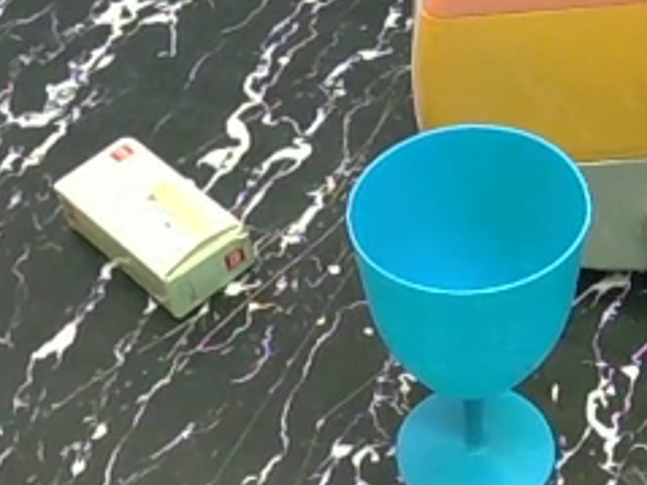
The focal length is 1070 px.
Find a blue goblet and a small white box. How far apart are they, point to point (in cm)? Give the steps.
Blue goblet: pixel (472, 212), depth ~ 41.8 cm
Small white box: pixel (147, 218), depth ~ 57.5 cm
Offset across the image ~ 15.9 cm
Depth offset = 57.5 - 41.8 = 15.7 cm
Distance = sqrt(offset across the image**2 + depth offset**2) = sqrt(15.9**2 + 15.7**2) = 22.3 cm
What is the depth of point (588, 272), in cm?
56.4
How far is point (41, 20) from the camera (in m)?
0.77
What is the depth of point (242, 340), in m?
0.56
